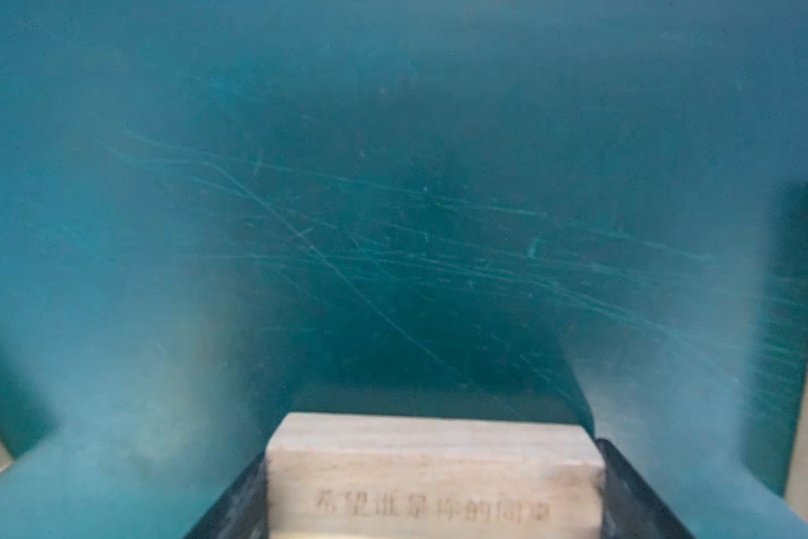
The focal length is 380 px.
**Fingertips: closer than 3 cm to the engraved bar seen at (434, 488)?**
yep

